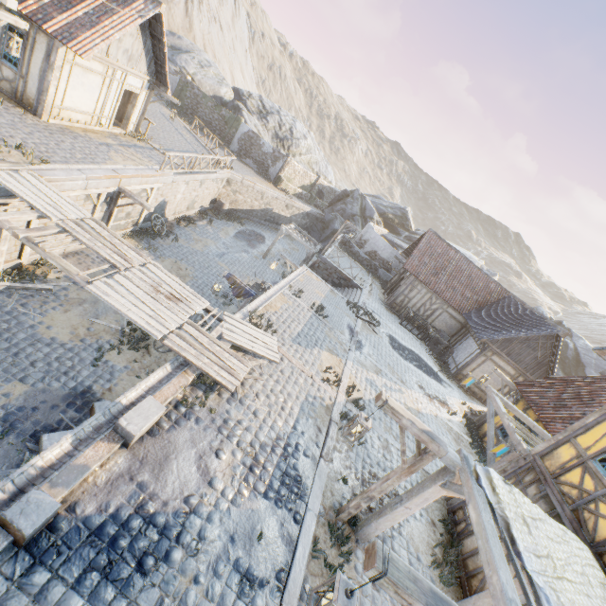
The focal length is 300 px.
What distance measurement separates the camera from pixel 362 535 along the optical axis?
644cm

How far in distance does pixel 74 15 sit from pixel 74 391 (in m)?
13.3

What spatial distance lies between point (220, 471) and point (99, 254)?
617 centimetres

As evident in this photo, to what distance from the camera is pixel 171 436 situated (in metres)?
5.73

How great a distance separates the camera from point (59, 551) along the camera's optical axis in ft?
12.5

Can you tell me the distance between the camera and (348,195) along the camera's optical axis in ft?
126

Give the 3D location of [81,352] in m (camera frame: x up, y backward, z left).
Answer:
(-1.55, -9.43, 6.88)

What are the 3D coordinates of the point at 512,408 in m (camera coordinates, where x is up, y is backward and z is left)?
(-3.72, -10.69, -7.40)

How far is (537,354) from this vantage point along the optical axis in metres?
17.2

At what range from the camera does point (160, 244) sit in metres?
16.6

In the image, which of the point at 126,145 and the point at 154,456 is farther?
the point at 126,145

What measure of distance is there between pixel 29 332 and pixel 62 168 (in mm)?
5623

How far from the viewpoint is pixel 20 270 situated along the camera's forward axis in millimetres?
10289

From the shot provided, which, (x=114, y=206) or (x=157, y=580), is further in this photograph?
(x=114, y=206)

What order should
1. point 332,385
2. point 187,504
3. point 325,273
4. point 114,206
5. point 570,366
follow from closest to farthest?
point 187,504
point 332,385
point 114,206
point 325,273
point 570,366

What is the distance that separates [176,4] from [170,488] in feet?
217

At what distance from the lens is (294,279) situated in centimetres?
1527

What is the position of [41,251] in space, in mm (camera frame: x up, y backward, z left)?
(1188, -6977, 6028)

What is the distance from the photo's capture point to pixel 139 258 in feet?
28.8

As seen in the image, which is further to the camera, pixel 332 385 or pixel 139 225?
pixel 139 225

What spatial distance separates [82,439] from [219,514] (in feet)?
8.41

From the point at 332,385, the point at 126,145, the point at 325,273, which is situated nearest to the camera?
the point at 332,385

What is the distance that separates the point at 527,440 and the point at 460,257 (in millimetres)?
16857
